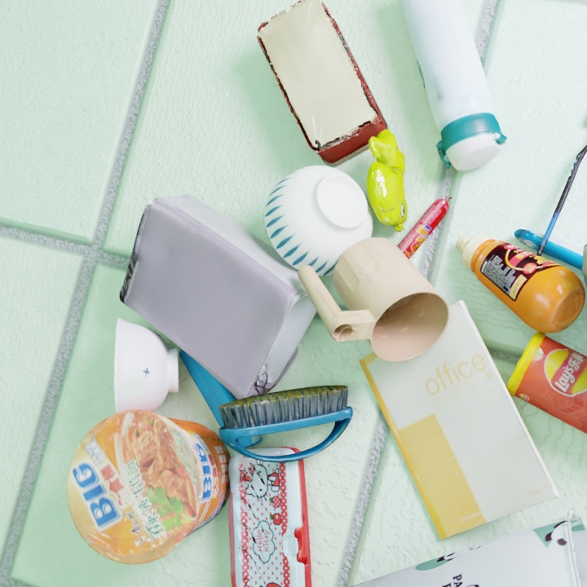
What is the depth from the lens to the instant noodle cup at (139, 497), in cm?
79.1
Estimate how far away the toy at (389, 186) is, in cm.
79.3
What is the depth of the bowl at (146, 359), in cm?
82.5
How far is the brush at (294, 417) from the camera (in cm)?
76.8
